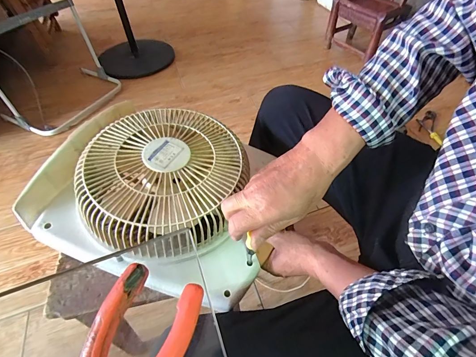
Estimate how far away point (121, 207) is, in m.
0.401
